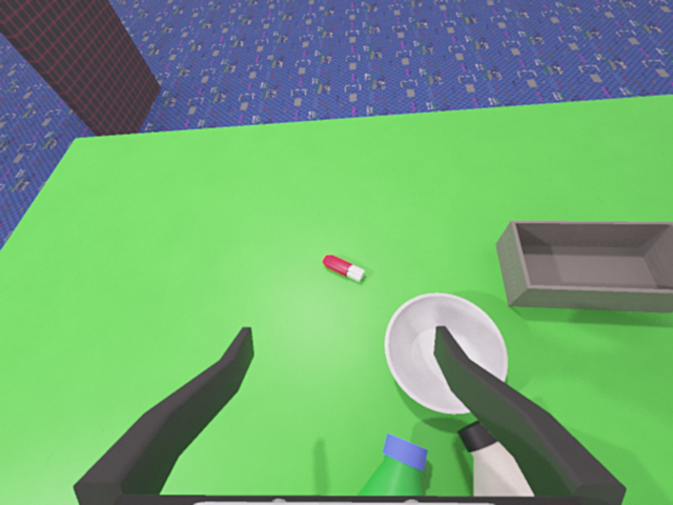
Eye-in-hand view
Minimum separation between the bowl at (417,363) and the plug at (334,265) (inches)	2.3
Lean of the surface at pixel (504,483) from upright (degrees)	49
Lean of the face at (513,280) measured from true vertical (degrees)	0
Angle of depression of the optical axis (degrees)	59
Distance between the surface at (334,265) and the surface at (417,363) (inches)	4.8
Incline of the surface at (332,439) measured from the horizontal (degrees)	0
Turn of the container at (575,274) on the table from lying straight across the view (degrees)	5
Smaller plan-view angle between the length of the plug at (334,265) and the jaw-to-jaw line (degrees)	30
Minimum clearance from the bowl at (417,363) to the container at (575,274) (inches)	1.5
